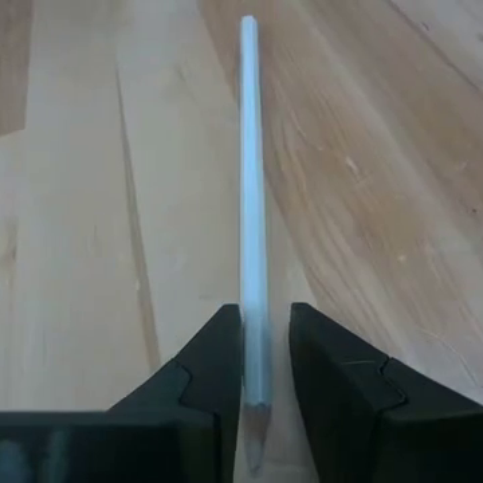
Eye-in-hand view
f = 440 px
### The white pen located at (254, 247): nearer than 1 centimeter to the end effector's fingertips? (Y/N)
N

